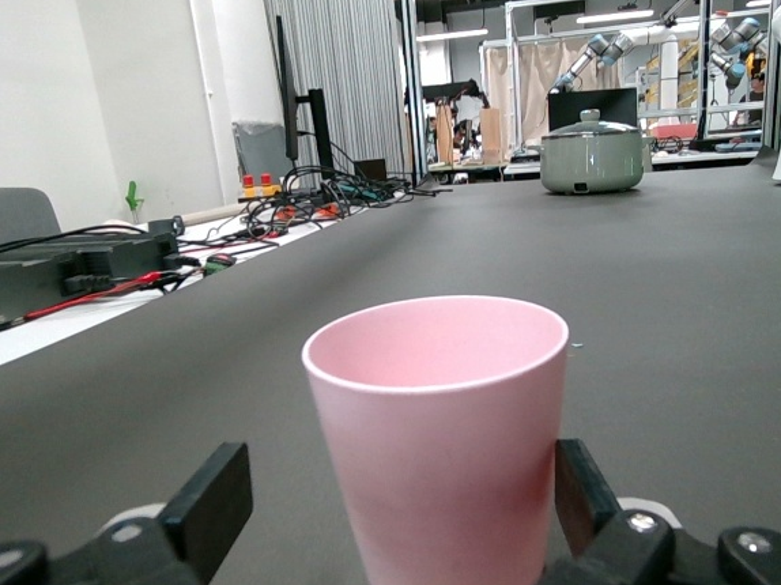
end effector tip to the cup located at <437, 392> distance ... 6.0 centimeters.
